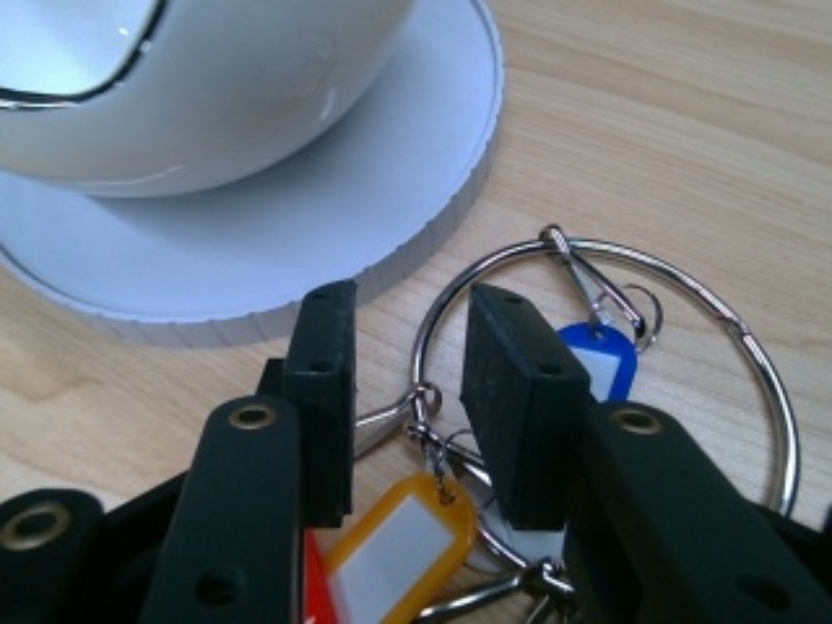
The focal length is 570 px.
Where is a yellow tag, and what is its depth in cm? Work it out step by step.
Pixel: (396, 560)
Edges: (364, 517), (439, 592)
Apparent size = √((439 - 364)² + (592 - 517)²) = 106 px
Real size ≈ 2.0 cm
Depth = focal length · real size / apparent size = 570 · 2.0 / 106 = 10.8 cm
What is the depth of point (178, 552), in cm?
5.2
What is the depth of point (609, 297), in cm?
14.5
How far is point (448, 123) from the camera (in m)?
0.157
